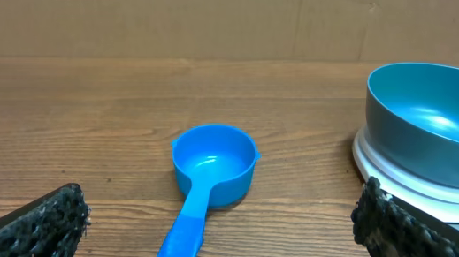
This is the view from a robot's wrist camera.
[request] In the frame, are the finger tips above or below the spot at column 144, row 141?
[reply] below
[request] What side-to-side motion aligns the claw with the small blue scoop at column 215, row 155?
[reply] left by 1.4 centimeters
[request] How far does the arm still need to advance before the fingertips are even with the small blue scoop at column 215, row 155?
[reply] 19.9 centimeters
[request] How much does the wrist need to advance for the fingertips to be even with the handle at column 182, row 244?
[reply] 6.6 centimeters
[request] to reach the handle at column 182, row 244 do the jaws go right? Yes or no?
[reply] no
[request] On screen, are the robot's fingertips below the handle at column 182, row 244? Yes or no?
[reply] no
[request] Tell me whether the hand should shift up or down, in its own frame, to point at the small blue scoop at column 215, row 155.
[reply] down
